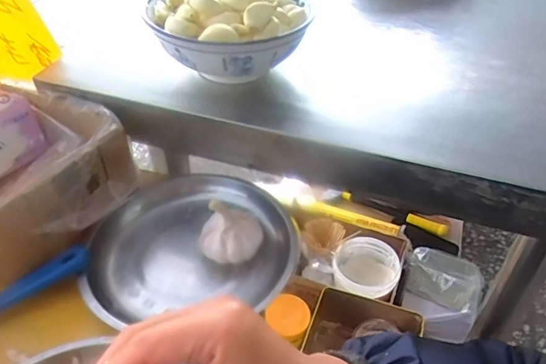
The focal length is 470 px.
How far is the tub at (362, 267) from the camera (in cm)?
90.8
